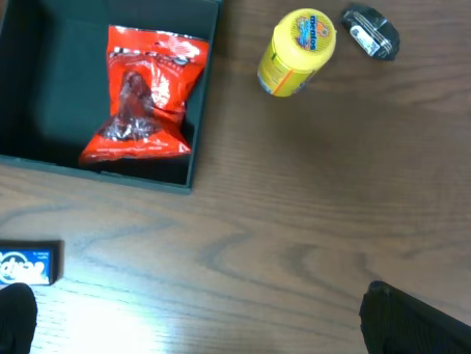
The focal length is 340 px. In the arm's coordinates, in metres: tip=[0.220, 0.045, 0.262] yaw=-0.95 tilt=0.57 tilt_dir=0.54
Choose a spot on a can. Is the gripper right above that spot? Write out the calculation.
Can: at (301, 47)
Where the gripper would land: (185, 253)
Gap right in the picture ≈ 0.101 m
Gap up in the picture ≈ 0.186 m
Picture right, in the arm's axes = (cos(yaw), sin(yaw)) = (cos(-0.95), sin(-0.95)) = (0.582, -0.813)
Picture up, in the arm's axes = (-sin(yaw), cos(yaw)) = (0.813, 0.582)
Move = gap right × picture right + gap up × picture up = 0.101 × (0.582, -0.813) + 0.186 × (0.813, 0.582) = (0.210, 0.026) m
Target = tip + move = (0.220, 0.045) + (0.210, 0.026) = (0.430, 0.071) m
Length of the move = √(0.210² + 0.026²) = 0.212 m
Lined up (within 0.02 m)? 0.212 ≥ 0.02, so no
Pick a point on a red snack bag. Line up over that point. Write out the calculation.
Red snack bag: at (156, 58)
Where the gripper would land: (185, 253)
Gap right in the picture ≈ -0.032 m
Gap up in the picture ≈ 0.198 m
Picture right, in the arm's axes = (cos(yaw), sin(yaw)) = (cos(-0.95), sin(-0.95)) = (0.582, -0.813)
Picture up, in the arm's axes = (-sin(yaw), cos(yaw)) = (0.813, 0.582)
Move = gap right × picture right + gap up × picture up = -0.032 × (0.582, -0.813) + 0.198 × (0.813, 0.582) = (0.142, 0.141) m
Target = tip + move = (0.220, 0.045) + (0.142, 0.141) = (0.362, 0.186) m
Length of the move = √(0.142² + 0.141²) = 0.200 m
Lined up to begin with (within 0.02 m)? 0.200 ≥ 0.02, so no
